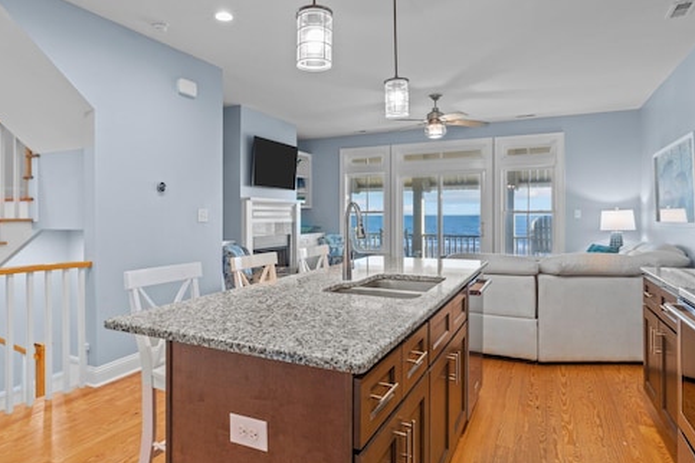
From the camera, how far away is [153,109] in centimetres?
355

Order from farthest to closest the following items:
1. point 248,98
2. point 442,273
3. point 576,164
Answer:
1. point 576,164
2. point 248,98
3. point 442,273

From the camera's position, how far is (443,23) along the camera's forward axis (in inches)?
138

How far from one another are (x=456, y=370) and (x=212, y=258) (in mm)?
2706

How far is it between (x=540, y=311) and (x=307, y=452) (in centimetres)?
308

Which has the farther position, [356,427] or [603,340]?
[603,340]

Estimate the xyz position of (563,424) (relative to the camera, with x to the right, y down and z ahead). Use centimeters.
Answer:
(122, 110, 283)

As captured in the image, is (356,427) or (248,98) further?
(248,98)

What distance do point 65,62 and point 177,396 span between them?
2605mm

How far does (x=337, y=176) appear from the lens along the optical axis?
27.9ft

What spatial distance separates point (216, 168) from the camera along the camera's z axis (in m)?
4.24

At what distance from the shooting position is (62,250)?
3.74 meters

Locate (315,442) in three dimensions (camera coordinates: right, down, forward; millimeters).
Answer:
(-80, 505, 1142)

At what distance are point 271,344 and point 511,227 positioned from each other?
6884mm

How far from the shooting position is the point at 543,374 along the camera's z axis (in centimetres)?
368

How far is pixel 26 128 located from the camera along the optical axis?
3.30 metres

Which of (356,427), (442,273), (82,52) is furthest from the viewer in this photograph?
(82,52)

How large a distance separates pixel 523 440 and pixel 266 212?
4659 millimetres

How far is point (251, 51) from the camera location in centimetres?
394

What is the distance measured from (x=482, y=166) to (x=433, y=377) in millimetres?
6291

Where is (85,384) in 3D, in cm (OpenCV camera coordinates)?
(-182, 106, 314)

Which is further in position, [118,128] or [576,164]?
[576,164]

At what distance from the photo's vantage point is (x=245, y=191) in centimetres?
614
